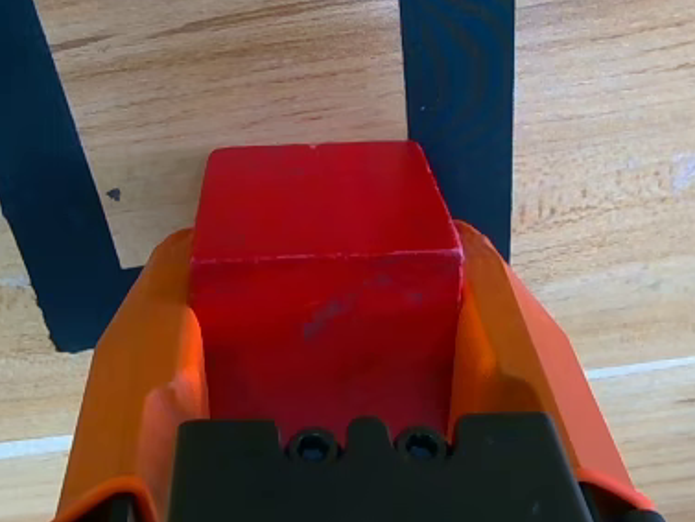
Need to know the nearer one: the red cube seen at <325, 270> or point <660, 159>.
The red cube seen at <325, 270>.

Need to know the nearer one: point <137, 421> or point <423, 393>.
Point <137, 421>.

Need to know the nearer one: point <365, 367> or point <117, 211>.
Point <365, 367>.

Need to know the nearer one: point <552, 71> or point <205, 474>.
Point <205, 474>.

